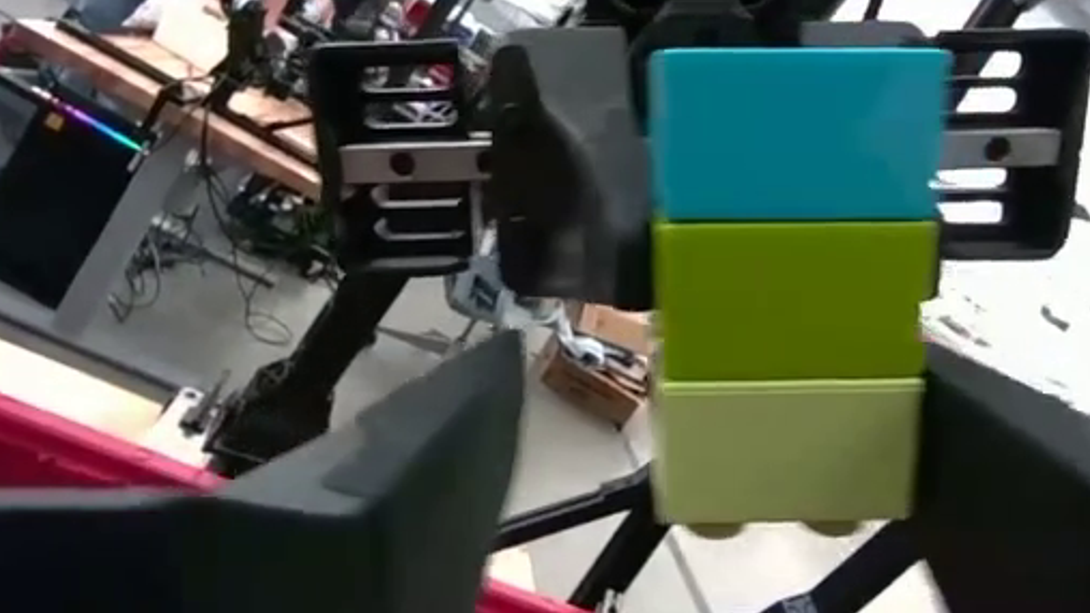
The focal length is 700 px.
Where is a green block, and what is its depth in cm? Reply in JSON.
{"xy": [790, 297], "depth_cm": 8.7}
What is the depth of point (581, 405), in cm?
352.8
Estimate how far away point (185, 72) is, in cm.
190.5
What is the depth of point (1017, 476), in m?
0.071
